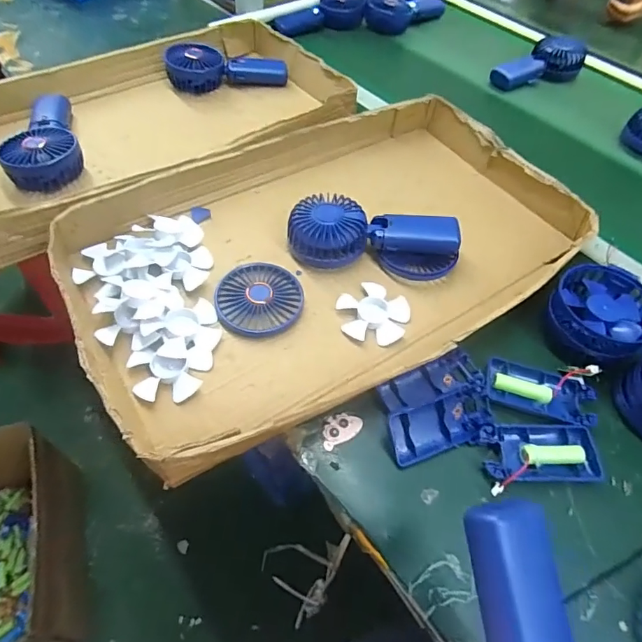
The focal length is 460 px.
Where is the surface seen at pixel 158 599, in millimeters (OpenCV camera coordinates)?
(-332, 565, 965)

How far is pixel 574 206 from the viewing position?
0.515 metres

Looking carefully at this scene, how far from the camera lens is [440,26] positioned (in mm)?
867

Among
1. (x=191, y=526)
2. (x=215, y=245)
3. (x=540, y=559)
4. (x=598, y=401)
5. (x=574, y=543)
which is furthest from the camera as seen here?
(x=191, y=526)

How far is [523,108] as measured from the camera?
737 millimetres

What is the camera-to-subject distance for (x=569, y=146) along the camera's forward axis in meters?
0.688

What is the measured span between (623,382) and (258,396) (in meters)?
0.327

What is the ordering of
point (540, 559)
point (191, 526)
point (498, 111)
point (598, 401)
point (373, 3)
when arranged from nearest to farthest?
1. point (540, 559)
2. point (598, 401)
3. point (498, 111)
4. point (373, 3)
5. point (191, 526)

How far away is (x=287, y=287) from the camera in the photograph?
0.467 metres

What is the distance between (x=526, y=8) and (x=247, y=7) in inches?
27.90

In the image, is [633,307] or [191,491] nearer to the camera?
[633,307]

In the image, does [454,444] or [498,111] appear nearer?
[454,444]

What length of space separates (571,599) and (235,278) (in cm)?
37.8

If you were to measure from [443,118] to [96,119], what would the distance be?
1.597ft

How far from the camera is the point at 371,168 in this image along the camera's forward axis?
0.593m

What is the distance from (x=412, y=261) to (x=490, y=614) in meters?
0.326

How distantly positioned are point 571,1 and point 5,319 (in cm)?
156.8

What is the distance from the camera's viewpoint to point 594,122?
713 millimetres

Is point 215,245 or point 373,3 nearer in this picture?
point 215,245

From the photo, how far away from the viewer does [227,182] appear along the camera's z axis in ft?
1.778

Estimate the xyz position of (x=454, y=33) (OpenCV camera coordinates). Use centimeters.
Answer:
(25.2, -54.7, 85.0)

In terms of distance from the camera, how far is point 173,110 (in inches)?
26.38

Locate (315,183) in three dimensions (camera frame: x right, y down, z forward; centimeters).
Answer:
(-0.8, -17.4, 57.2)
